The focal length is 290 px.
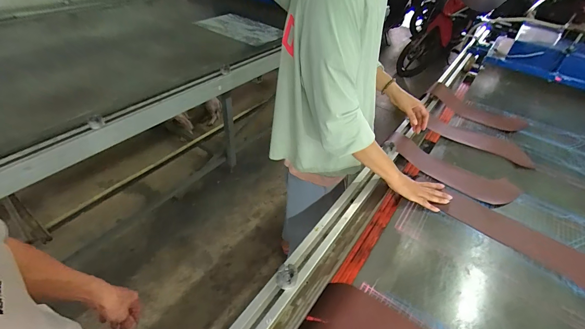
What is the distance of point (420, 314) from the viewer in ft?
1.720

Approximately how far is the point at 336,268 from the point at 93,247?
1.277m

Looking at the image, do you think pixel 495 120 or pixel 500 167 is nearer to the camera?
pixel 500 167

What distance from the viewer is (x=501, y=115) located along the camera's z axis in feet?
3.333

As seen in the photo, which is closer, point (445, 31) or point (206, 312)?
point (206, 312)

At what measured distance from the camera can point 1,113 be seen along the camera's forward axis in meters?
0.842

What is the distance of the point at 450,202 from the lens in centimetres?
71.6

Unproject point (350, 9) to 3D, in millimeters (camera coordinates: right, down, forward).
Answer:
(99, -266, 497)

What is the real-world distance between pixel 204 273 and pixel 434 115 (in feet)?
3.710

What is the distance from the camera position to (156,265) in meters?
1.272

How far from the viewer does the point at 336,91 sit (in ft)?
1.850

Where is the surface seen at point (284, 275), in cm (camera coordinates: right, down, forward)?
(-1.4, 19.9, 52.1)

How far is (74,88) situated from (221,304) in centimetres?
99.0

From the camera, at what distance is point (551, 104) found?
1.092 metres

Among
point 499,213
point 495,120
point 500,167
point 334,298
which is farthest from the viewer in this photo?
point 495,120

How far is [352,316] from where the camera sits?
1.622ft

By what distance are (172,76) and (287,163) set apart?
80.2 cm

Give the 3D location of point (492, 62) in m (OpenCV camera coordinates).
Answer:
(0.815, -0.416, 1.181)

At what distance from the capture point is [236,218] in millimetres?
1485

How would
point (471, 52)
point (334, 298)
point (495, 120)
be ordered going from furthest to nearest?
point (471, 52) → point (495, 120) → point (334, 298)

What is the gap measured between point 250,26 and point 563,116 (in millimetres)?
1460

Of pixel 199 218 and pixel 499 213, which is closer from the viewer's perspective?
pixel 499 213

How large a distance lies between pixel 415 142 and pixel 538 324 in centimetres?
51.8
